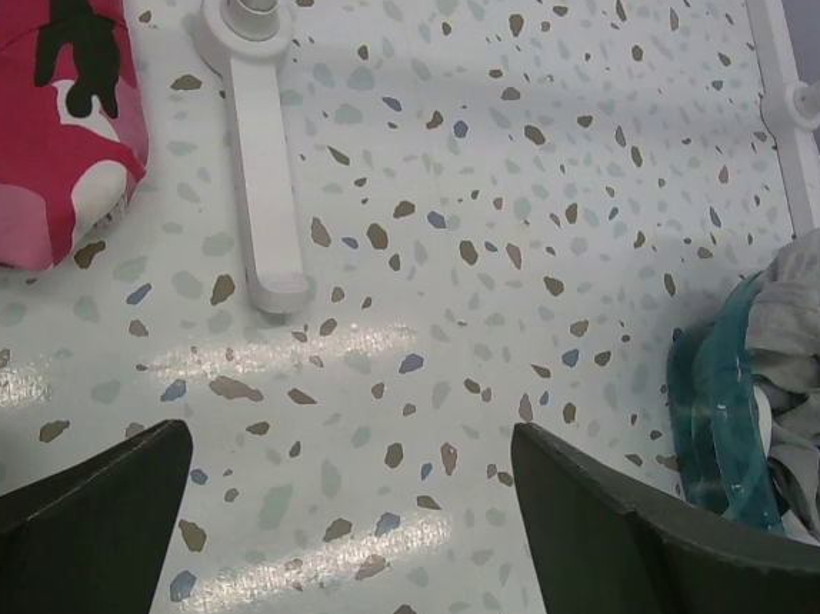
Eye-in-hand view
sideways move to the grey cloth seen at (789, 316) - Right 27 cm.
end effector to the grey cloth seen at (789, 316) axial - 17 cm.
